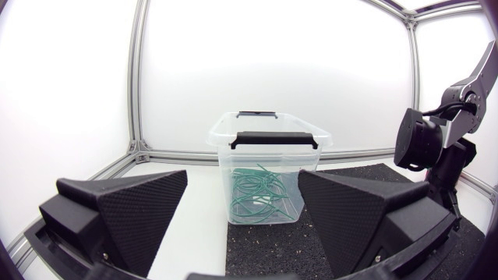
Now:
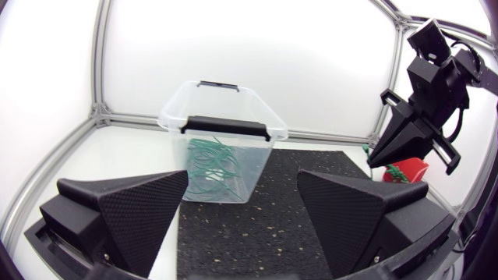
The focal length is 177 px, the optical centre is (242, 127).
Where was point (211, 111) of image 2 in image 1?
hidden
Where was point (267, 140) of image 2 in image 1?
[315, 147]
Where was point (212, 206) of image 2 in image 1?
[262, 228]
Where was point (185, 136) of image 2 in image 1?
[234, 153]
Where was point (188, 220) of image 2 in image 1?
[237, 242]
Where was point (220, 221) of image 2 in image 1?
[271, 241]
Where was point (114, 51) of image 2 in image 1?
[150, 90]
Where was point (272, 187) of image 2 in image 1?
hidden
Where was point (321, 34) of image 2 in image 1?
[343, 51]
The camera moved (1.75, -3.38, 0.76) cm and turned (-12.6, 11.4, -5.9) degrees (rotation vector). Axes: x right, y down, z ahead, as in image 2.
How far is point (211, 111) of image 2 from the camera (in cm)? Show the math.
Same point in image 1: hidden, so can't triangulate
Depth by eye ≈ 49.5 cm
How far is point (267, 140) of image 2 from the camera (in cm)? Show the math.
Same point in image 1: (315, 147)
Lens distortion: too large to triangulate
Depth by eye ≈ 24.0 cm
